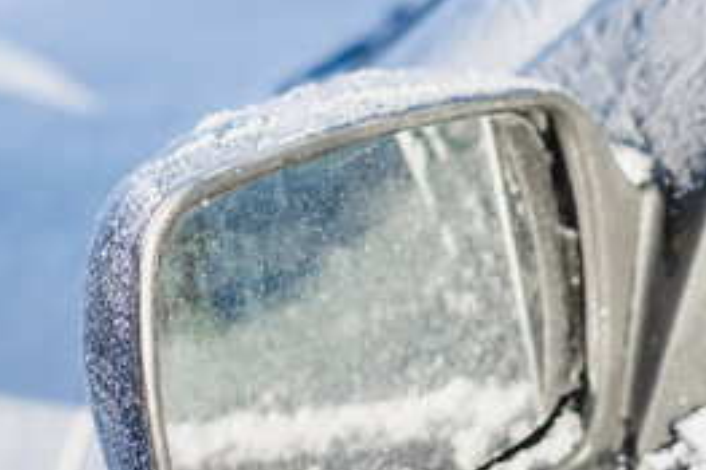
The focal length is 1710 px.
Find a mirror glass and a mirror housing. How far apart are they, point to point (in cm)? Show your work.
Mirror glass: pixel (363, 329), depth ≈ 68.2 cm
Mirror housing: pixel (299, 146), depth ≈ 60.8 cm
Offset in the image plane ≈ 6.8 cm
Depth offset = 68.2 - 60.8 = 7.4 cm
Total distance = √(offset in the image plane² + depth offset²) = √(6.8² + 7.4²) = 10.0 cm
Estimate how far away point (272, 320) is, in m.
0.651
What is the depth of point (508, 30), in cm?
81.9
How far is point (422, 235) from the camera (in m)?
0.696
